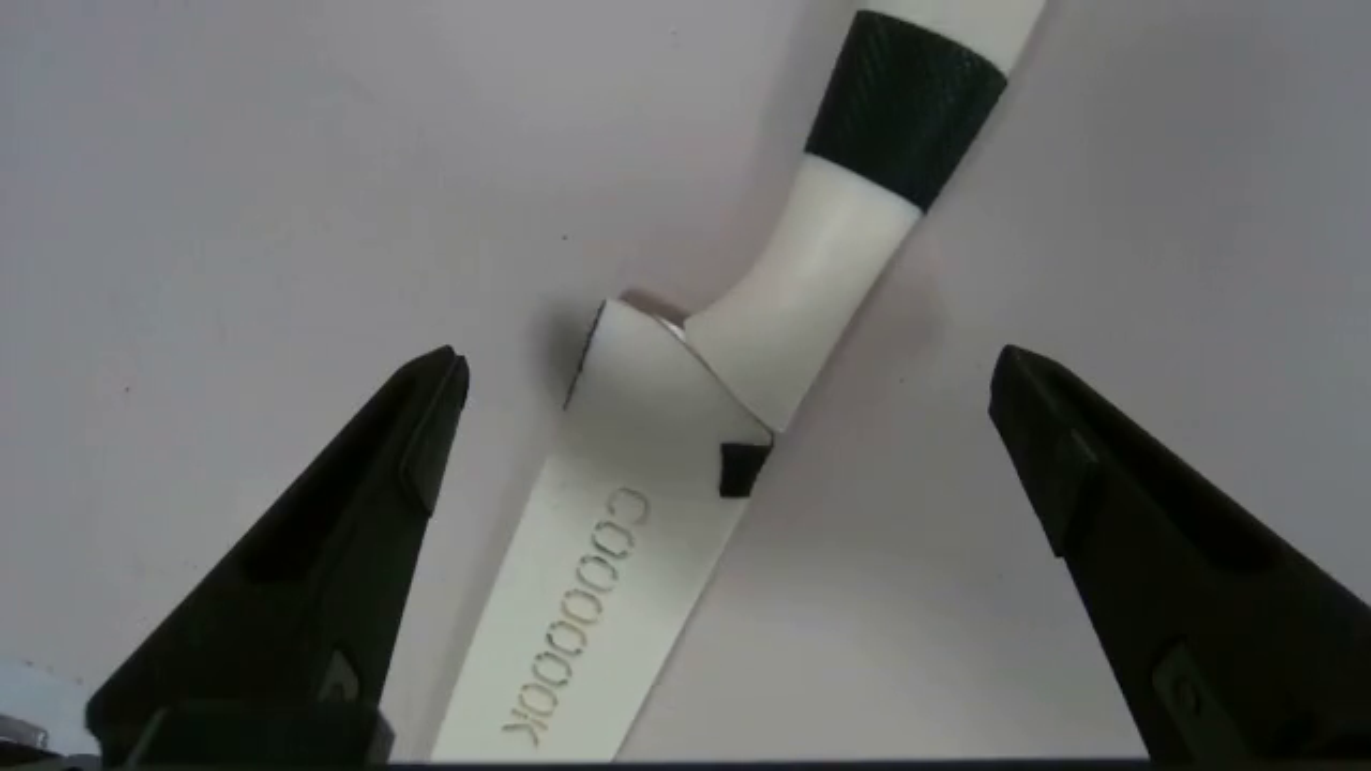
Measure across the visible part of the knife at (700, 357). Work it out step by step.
True span ≈ 4.4 cm
Opposite edges: (606, 302), (793, 412)
Apparent span = √((793 − 606)² + (412 − 302)²) = 217 px
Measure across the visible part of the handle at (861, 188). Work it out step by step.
True span ≈ 2.4 cm
Opposite edges: (803, 155), (916, 220)
Apparent span = √((916 − 803)² + (220 − 155)²) = 130 px
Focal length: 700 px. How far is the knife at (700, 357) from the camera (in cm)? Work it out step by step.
Depth = focal length × true span ÷ apparent span = 700 × 4.4 ÷ 217 = 14.2 cm
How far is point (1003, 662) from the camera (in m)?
0.164
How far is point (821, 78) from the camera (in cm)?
13.4
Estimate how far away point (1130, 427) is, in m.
0.094
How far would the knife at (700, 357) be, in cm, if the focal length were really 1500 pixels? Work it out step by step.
Depth = focal length × true span ÷ apparent span = 1500 × 4.4 ÷ 217 = 30.4 cm
